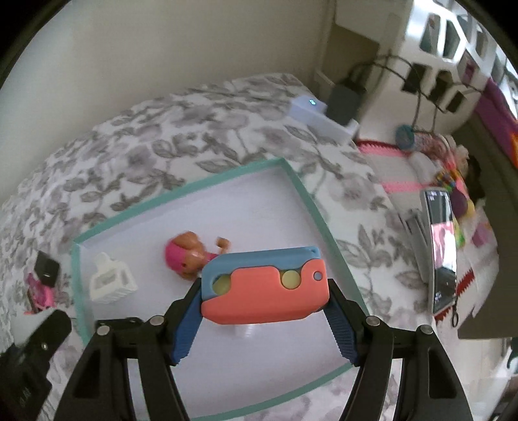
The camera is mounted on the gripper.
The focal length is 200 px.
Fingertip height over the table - 6.9 centimeters
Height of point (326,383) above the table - 0.0 centimeters
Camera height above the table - 20.2 centimeters
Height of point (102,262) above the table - 2.7 centimeters
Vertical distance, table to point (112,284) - 3.2 centimeters
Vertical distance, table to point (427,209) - 5.5 centimeters
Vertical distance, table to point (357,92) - 9.4 centimeters
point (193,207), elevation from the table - 0.0 centimeters
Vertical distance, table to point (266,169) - 2.2 centimeters
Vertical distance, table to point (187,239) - 4.3 centimeters
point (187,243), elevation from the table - 4.2 centimeters
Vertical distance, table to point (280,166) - 2.1 centimeters
